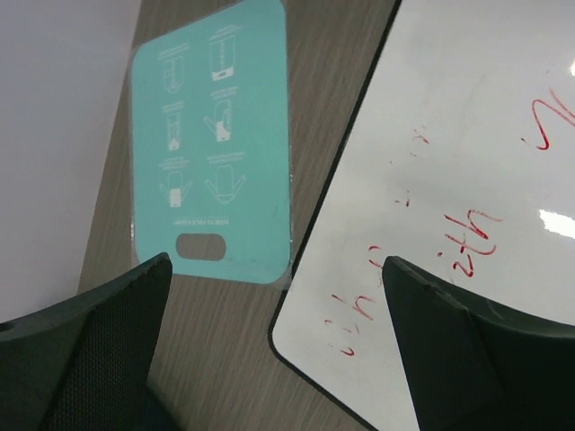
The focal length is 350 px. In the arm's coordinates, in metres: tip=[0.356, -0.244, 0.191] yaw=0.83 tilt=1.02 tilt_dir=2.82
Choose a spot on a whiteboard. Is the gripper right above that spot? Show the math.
Whiteboard: at (467, 135)
Spot straight below the gripper: (397, 241)
Offset right in the picture ≈ 0.054 m
Offset up in the picture ≈ 0.082 m
Picture right, in the arm's axes = (cos(yaw), sin(yaw)) = (cos(0.83), sin(0.83)) = (0.675, 0.738)
Picture up, in the arm's axes = (-sin(yaw), cos(yaw)) = (-0.738, 0.675)
Move = offset right × picture right + offset up × picture up = 0.054 × (0.675, 0.738) + 0.082 × (-0.738, 0.675) = (-0.024, 0.095) m
Target = tip + move = (0.356, -0.244) + (-0.024, 0.095) = (0.332, -0.149) m
Distance to move = √((-0.024)² + 0.095²) = 0.098 m
Lined up (within 0.02 m)? 0.098 ≥ 0.02, so no
